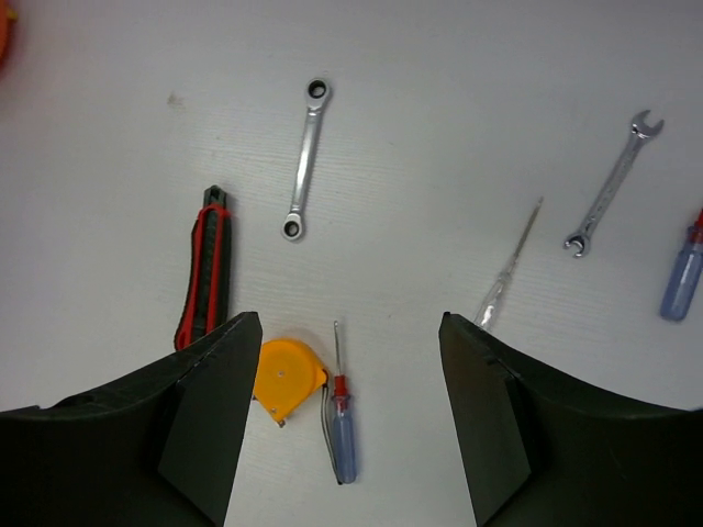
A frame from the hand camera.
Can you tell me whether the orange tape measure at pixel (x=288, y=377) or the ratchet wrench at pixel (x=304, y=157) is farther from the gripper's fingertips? ratchet wrench
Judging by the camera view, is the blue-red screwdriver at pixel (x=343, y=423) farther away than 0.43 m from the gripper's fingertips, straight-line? no
